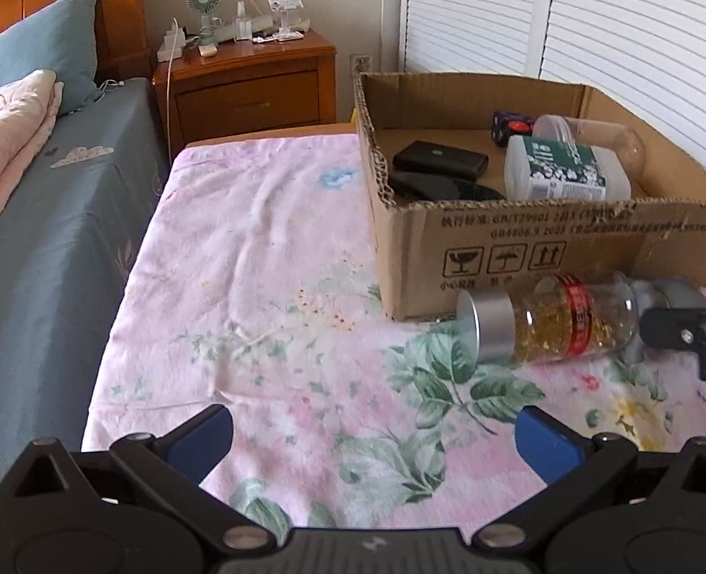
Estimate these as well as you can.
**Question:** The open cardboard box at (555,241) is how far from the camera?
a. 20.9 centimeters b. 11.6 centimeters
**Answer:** a.

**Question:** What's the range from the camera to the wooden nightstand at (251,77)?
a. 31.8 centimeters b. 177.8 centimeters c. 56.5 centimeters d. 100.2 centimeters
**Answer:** d.

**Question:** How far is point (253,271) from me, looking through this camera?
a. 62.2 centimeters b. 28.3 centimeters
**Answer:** b.

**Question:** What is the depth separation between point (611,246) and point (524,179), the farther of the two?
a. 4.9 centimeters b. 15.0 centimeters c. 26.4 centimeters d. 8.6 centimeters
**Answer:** a.

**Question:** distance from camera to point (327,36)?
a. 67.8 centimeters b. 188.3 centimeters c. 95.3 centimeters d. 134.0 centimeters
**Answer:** d.

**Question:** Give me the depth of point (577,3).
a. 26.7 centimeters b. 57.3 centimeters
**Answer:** b.

